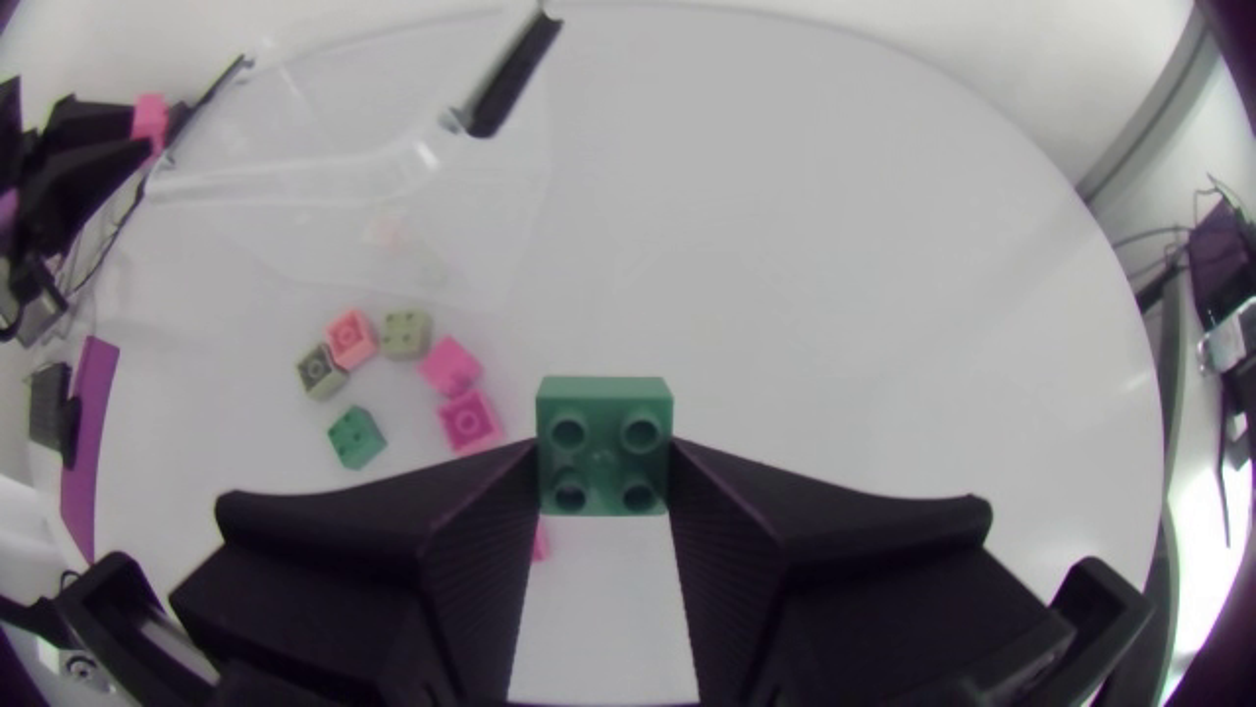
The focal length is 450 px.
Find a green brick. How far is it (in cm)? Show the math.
Position in the image: (605, 450)
Opposite edges: (604, 378), (604, 515)
Size in the image = 515 − 378 = 137 px
Actual size ≈ 3.2 cm
Distance from the camera = focal length × actual size / size in the image = 450 × 3.2 / 137 = 10.5 cm
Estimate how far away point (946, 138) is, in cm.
35.8
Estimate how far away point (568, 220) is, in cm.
33.1
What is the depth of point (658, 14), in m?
0.459
